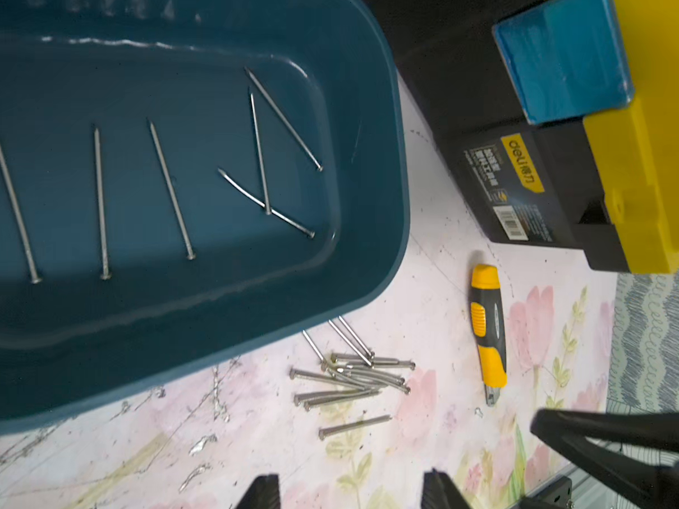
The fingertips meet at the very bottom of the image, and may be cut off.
Looking through the wrist camera, the vertical separation between the gripper's forward line and the toolbox @ <584, 68> is 9.3 cm up.
Distance from the fingertips to the teal storage box @ <109, 42>: 22.4 cm.
Only counting the approach direction, the yellow-and-black utility knife @ <487, 308> is forward of the fingertip plane by 26.3 cm.
Seen from the wrist camera, the yellow-and-black utility knife @ <487, 308> is offset from the fingertips by 13.7 cm right.
Along the gripper's pointing direction, the toolbox @ <584, 68> lies ahead of the fingertips by 16.7 cm.
The toolbox @ <584, 68> is positioned to the gripper's right.
